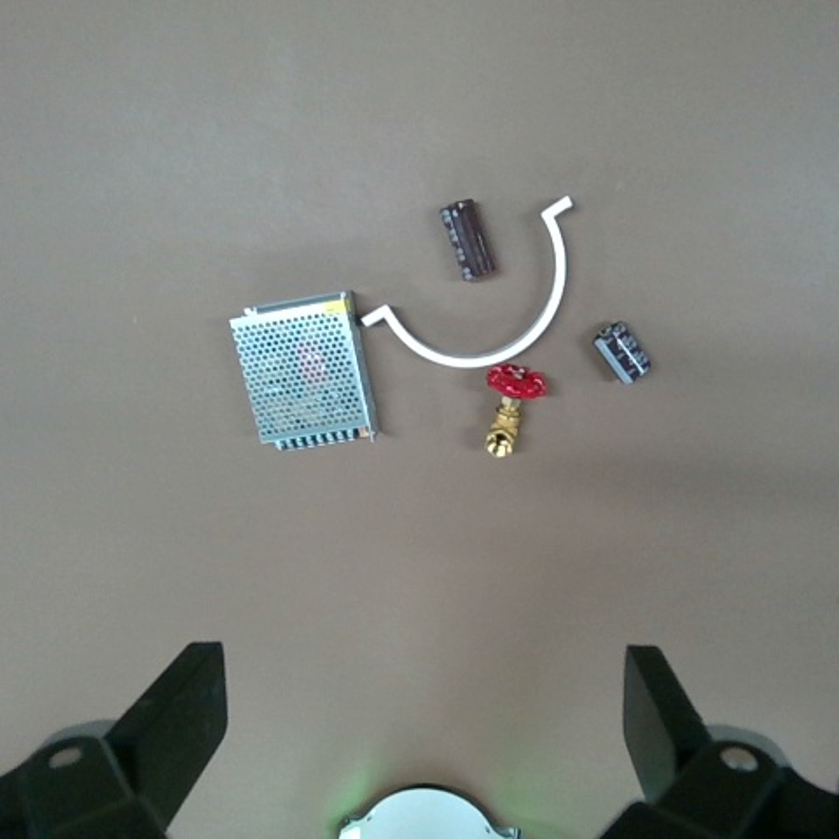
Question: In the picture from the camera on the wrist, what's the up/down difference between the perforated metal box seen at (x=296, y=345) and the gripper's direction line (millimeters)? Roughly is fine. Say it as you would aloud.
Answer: up: ninety-five millimetres

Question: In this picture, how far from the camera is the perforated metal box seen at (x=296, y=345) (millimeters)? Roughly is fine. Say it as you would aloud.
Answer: five hundred sixty-five millimetres

